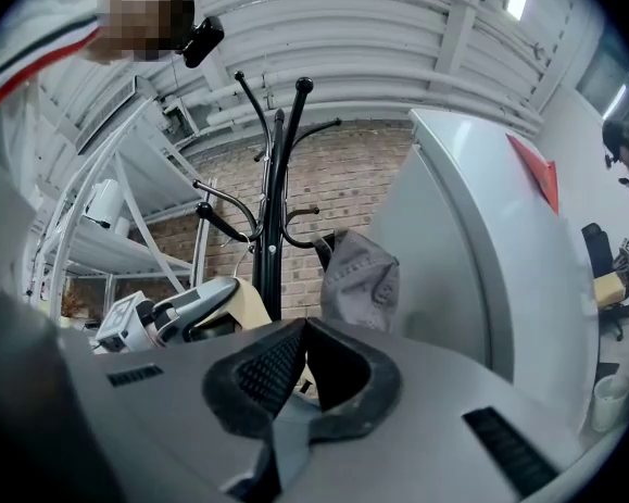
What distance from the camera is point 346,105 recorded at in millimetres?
927

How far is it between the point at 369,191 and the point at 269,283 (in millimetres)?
842

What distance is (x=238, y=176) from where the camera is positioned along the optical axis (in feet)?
3.33

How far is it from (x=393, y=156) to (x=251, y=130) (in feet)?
3.91

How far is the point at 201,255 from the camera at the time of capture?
2.508 feet

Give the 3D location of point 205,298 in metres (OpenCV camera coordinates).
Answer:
(-0.115, 0.052, 0.153)

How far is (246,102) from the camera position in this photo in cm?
90.4

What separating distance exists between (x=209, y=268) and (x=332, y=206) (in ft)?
2.58

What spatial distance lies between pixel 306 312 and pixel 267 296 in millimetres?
523

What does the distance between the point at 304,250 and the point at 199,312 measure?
692mm

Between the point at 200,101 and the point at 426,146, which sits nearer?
the point at 426,146

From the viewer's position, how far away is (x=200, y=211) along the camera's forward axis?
0.18 metres

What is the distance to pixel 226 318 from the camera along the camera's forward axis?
0.613 feet

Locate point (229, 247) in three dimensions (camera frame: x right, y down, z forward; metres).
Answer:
(-0.479, -0.020, 0.861)

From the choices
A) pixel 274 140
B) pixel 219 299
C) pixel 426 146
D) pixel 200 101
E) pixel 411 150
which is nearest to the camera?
pixel 219 299

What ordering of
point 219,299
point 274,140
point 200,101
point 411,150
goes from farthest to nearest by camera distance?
point 200,101
point 274,140
point 411,150
point 219,299

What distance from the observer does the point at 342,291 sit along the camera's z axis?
20.3 cm

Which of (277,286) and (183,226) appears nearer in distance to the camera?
(277,286)

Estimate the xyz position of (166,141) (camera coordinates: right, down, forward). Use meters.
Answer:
(-0.686, -0.502, 0.499)

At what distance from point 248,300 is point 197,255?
2.587 ft

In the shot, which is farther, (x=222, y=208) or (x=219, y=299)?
(x=222, y=208)

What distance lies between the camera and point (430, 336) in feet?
0.87

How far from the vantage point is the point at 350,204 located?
88.0 centimetres
